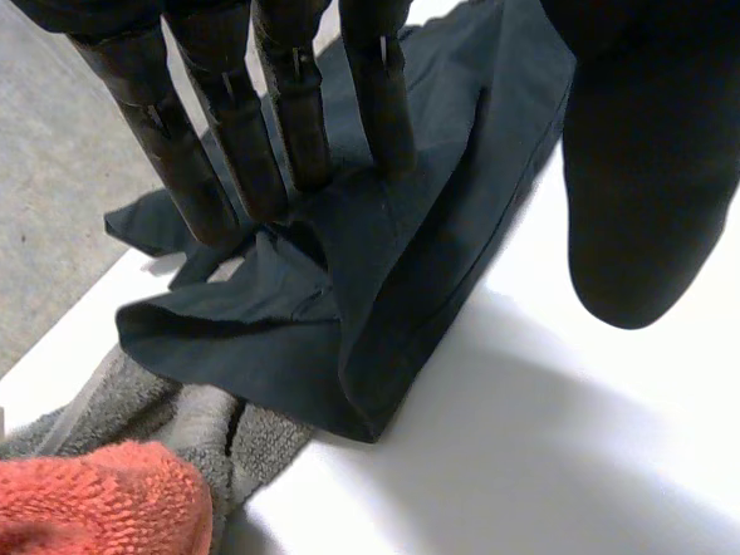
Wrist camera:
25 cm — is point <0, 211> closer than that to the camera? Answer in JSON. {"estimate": false}
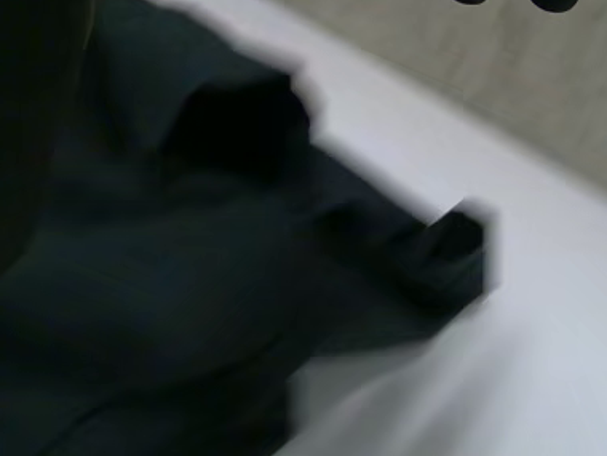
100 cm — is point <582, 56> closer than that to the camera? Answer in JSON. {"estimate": true}
